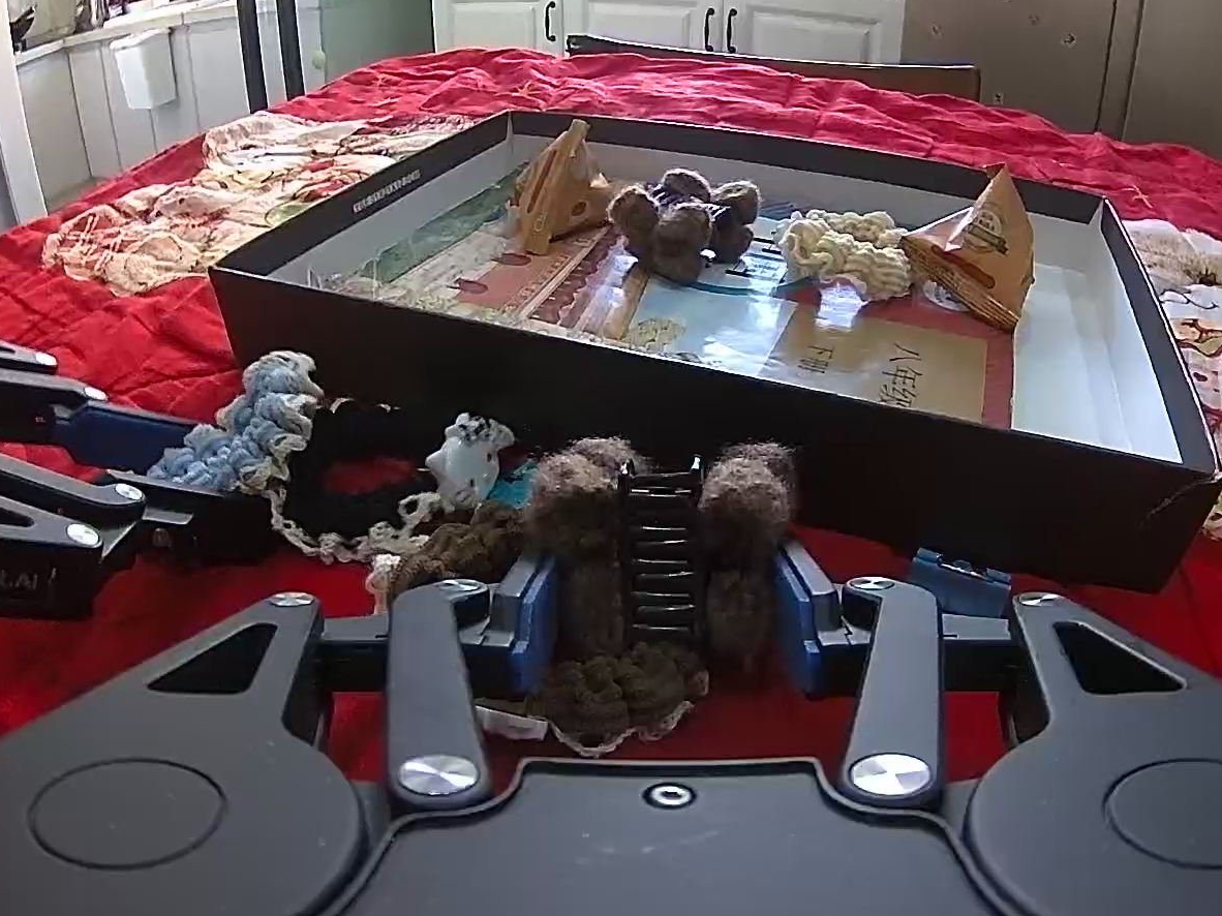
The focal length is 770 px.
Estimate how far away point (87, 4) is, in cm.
266.1
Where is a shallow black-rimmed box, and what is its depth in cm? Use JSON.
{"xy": [1099, 480], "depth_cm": 15.8}
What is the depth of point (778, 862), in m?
0.047
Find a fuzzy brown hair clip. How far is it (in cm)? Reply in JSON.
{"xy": [674, 218], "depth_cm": 28.7}
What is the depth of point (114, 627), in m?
0.154
